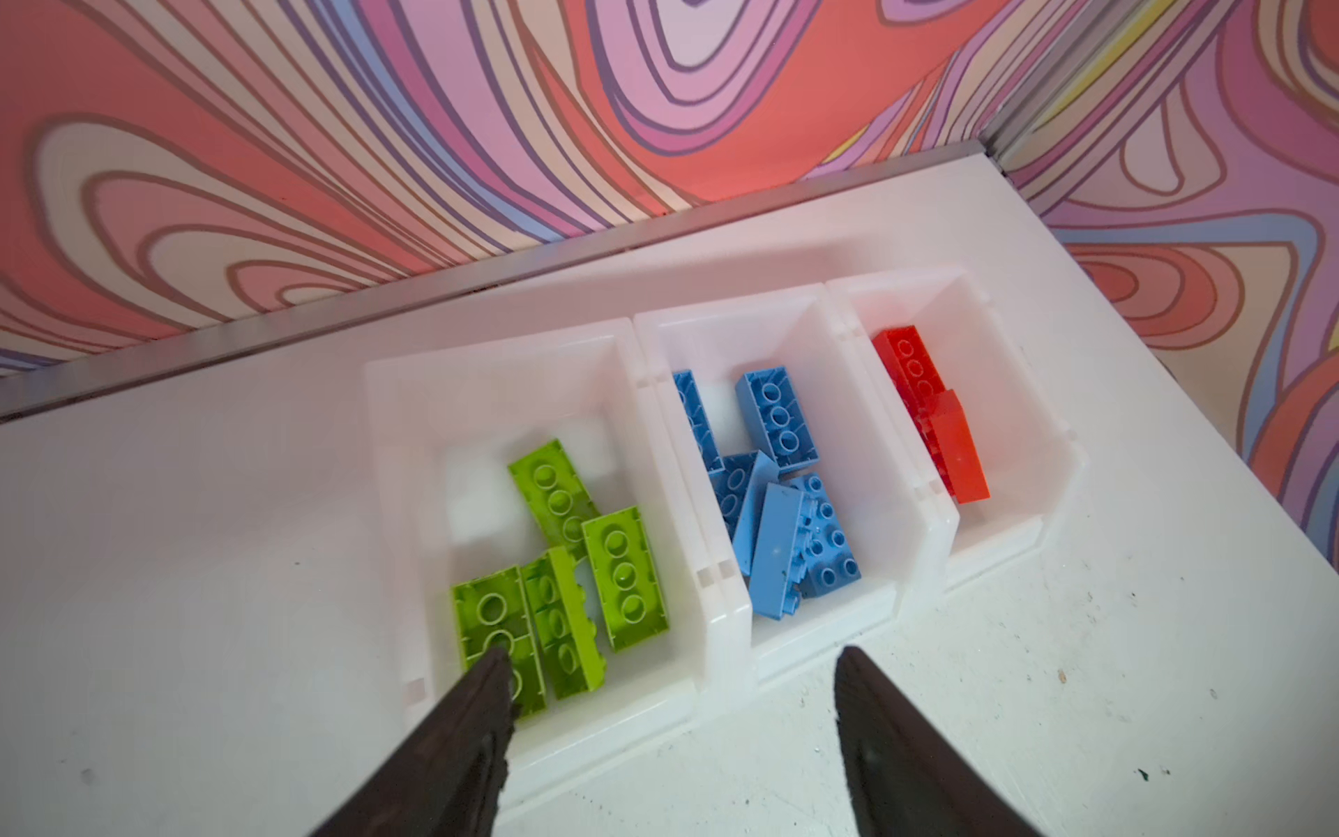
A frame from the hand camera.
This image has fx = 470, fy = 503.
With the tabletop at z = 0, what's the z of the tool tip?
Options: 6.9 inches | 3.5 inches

6.9 inches

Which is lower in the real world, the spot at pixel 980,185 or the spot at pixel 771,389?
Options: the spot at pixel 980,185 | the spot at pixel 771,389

the spot at pixel 980,185

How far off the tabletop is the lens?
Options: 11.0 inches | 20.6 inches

11.0 inches

